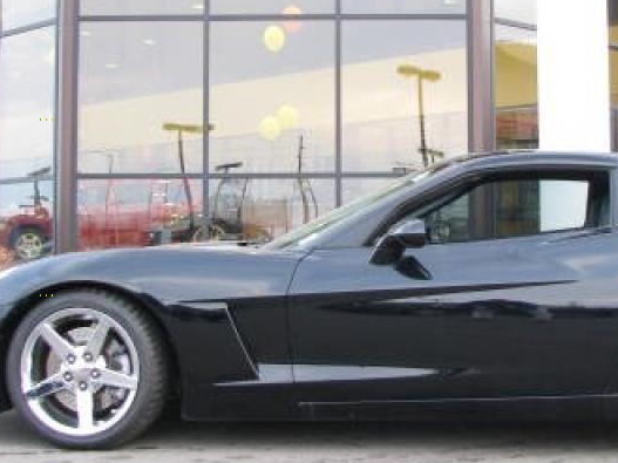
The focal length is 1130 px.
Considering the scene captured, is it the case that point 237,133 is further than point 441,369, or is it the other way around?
point 237,133

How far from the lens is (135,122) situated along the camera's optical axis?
1450 centimetres

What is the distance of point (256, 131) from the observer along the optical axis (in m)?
14.4

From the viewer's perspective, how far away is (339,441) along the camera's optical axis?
5006 millimetres

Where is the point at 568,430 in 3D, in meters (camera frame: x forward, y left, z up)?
(5.19, -1.19, -0.92)

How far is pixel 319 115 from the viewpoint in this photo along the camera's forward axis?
47.1ft

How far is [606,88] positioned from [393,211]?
8.58 m

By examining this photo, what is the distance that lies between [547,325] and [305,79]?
1023cm

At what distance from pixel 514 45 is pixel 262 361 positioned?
1082cm

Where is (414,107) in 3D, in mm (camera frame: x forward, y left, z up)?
(14373, -1348, 1589)

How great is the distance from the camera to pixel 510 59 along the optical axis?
14549mm

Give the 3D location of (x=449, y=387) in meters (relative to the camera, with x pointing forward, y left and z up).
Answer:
(4.55, -0.56, -0.62)

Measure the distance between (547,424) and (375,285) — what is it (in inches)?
52.6

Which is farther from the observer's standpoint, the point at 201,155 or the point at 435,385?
the point at 201,155

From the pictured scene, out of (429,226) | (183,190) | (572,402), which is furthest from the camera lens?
(183,190)

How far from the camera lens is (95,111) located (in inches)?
575

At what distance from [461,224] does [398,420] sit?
177cm

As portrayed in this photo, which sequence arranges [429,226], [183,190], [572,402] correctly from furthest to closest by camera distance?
[183,190]
[429,226]
[572,402]

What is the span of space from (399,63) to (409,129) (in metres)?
0.86

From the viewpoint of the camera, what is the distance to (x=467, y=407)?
4564 mm

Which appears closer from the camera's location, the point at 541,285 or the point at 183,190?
the point at 541,285

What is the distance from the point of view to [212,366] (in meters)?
4.64

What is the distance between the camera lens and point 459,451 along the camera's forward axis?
480 centimetres
